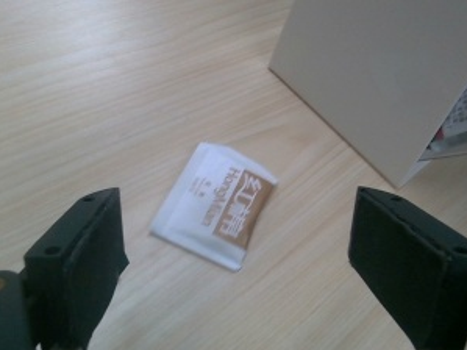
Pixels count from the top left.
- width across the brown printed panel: 18 millimeters
